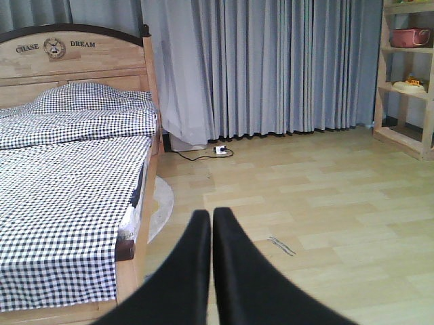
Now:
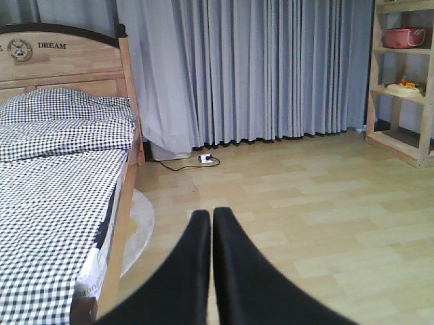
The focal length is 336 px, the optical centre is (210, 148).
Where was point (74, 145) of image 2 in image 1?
[106, 131]
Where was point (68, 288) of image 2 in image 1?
[112, 232]
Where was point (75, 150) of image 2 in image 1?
[106, 136]
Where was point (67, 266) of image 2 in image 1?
[110, 217]
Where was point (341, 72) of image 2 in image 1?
[350, 70]
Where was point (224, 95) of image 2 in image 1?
[239, 91]
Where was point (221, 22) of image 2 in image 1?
[237, 23]
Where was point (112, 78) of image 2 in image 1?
[136, 74]
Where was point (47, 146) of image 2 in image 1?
[83, 132]
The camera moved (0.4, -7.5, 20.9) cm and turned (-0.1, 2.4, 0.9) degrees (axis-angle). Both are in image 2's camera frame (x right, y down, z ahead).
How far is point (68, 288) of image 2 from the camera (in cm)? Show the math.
Same point in image 1: (112, 232)
Lens distortion: small
Corrected for the turn = (112, 232) rotated by (0.1, -2.4, -0.9) degrees = (98, 234)
Disparity in y = 234 - 288 = -54 px
Pixels from centre = 234 - 148 = 86 px
Depth = (focal length * move down - pixels from centre * move ahead) / disparity = (336 * (-7.5) - 86 * 20.9) / (-54) = (-2520 - 1797.4) / (-54) = -4317.4 / (-54) = 80.0 cm
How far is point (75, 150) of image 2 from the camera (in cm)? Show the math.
Same point in image 1: (106, 136)
Lens distortion: small
Corrected for the turn = (106, 136) rotated by (0.1, -2.4, -0.9) degrees = (90, 137)
Disparity in x = 90 - 75 = 15 px
Pixels from centre = 90 - 210 = -120 px
Depth = (focal length * move right - pixels from centre * move ahead) / disparity = (336 * 0.4 - (-120) * 20.9) / 15 = (134.4 - (-2508)) / 15 = 2642.4 / 15 = 176.2 cm
